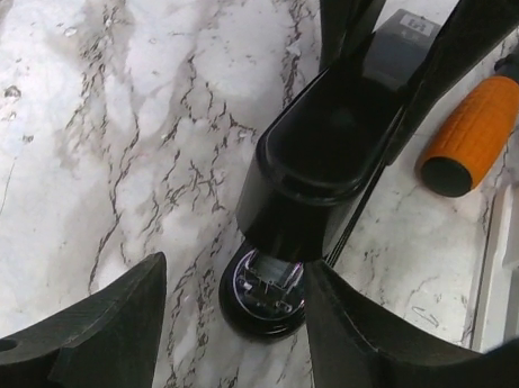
- distance, fingertips to the orange-handled screwdriver located at (466, 147): 4.2 inches
